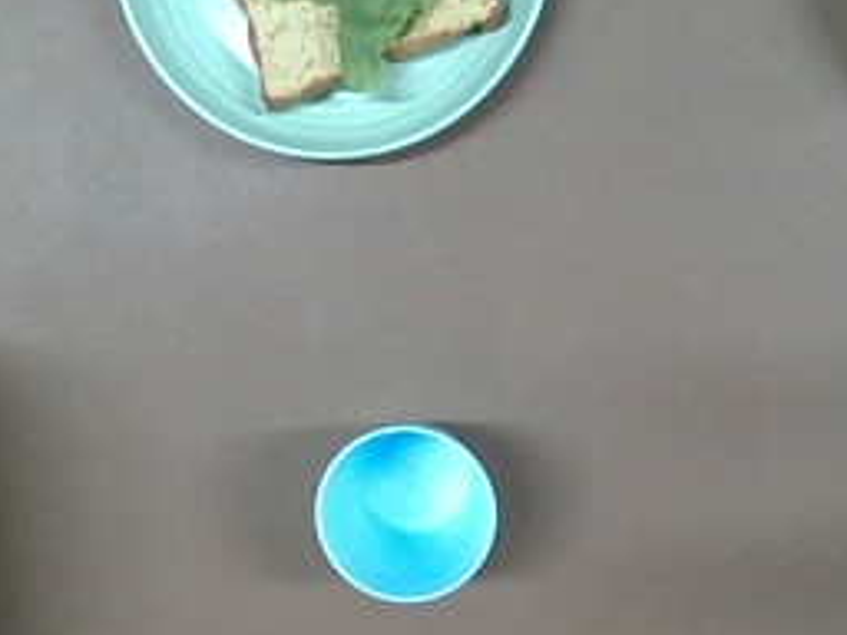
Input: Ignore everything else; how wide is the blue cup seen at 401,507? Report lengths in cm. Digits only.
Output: 8.2
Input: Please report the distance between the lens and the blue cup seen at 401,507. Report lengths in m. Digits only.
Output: 0.619
